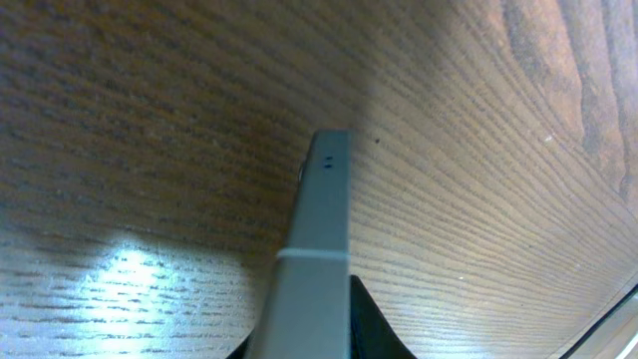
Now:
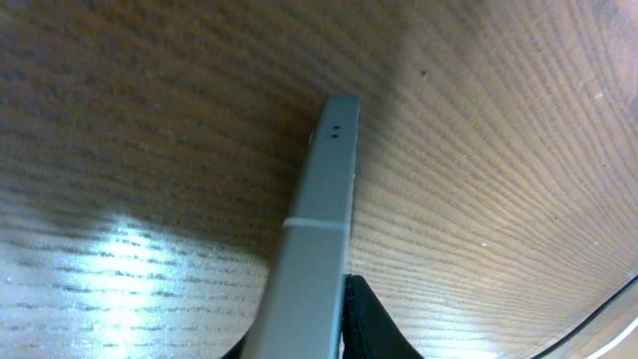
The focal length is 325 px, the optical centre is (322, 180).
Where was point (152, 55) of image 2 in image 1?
[135, 156]
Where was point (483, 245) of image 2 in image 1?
[461, 279]
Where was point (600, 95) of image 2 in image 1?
[550, 138]
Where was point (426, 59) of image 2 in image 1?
[378, 130]
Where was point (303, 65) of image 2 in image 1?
[267, 148]
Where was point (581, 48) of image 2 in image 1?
[522, 103]
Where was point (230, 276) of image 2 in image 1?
[215, 329]
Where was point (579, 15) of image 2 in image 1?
[514, 79]
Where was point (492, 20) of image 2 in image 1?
[435, 92]
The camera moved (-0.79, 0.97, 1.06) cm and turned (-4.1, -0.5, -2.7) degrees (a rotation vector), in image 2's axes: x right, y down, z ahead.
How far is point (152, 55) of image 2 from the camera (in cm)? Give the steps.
Same point in image 1: (135, 156)
Lens distortion: small
With the camera's turn undone = (135, 156) rotated by (4.1, 0.5, 2.7) degrees = (139, 124)
Shift in y = 124 − 55 = 69 px
Pixels from centre = 124 − 180 = -56 px
Depth = (focal length × move down − pixels from centre × move ahead) ÷ shift = (325 × 0.97 − (-56) × 1.06) ÷ 69 = (315.25 − (-59.36)) ÷ 69 = 374.61 ÷ 69 = 5.4 cm
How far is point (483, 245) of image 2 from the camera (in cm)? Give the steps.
Same point in image 1: (461, 279)
Lens distortion: small
With the camera's turn undone = (461, 279) rotated by (4.1, 0.5, 2.7) degrees = (457, 261)
Shift in x = 457 − 483 = -26 px
Pixels from centre = 457 − 322 = 135 px
Depth = (focal length × move right − pixels from centre × move ahead) ÷ shift = (325 × (-0.79) − 135 × 1.06) ÷ (-26) = (-256.75 − 143.1) ÷ (-26) = -399.85 ÷ (-26) = 15.4 cm
